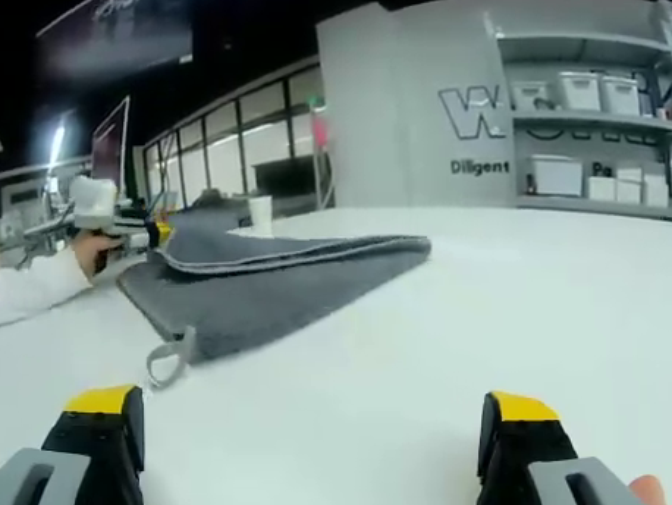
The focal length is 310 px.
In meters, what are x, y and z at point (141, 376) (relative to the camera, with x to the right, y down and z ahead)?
(-0.136, 0.089, 0.176)

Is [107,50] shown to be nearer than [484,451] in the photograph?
No

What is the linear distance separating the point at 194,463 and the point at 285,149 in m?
4.192

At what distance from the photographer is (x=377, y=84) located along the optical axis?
2551mm

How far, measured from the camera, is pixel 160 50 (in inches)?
20.09

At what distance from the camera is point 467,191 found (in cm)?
250.4

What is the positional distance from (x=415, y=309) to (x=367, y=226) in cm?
48.6

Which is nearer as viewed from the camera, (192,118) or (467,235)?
(467,235)

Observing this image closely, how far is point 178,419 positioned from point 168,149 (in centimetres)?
627.6

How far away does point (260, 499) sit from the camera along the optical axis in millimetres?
93

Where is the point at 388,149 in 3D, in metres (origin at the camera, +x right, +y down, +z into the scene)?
(0.486, -0.933, 2.690)

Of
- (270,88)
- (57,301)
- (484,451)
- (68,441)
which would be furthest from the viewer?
(270,88)

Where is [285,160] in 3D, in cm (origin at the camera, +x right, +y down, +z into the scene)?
(-64.3, -119.8, 389.2)

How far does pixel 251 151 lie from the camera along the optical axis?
4294 mm

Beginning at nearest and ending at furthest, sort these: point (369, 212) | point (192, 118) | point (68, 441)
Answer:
point (68, 441)
point (369, 212)
point (192, 118)

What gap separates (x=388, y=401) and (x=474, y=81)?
280.5 centimetres

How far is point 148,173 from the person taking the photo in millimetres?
5205

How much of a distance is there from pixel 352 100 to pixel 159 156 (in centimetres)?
445.2

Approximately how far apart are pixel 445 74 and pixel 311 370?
111.97 inches

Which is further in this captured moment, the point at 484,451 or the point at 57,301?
the point at 57,301

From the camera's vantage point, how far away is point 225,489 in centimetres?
9.7

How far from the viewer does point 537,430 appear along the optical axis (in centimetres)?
7.0

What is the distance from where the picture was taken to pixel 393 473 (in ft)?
0.348
